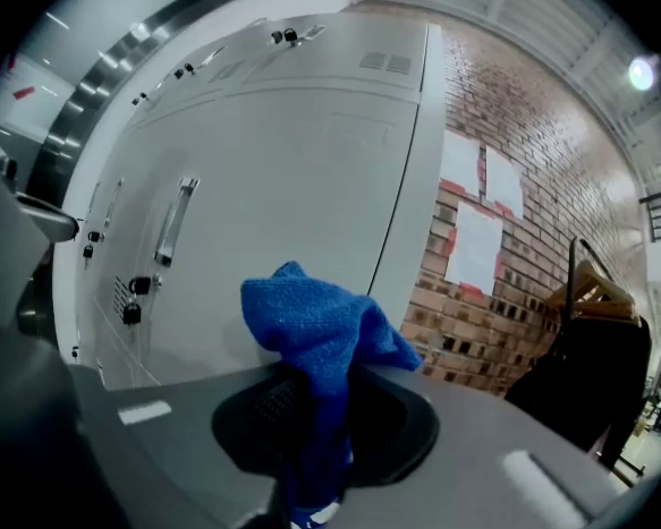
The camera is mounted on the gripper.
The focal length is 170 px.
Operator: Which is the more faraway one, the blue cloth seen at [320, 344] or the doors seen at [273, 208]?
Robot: the doors
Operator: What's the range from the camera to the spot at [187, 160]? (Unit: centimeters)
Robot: 16.2cm
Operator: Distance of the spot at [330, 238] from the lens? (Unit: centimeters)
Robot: 12.7cm
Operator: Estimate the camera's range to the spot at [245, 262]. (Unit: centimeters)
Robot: 13.4cm
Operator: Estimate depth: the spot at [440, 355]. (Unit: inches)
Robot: 18.9in
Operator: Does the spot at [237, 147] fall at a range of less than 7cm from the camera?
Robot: no
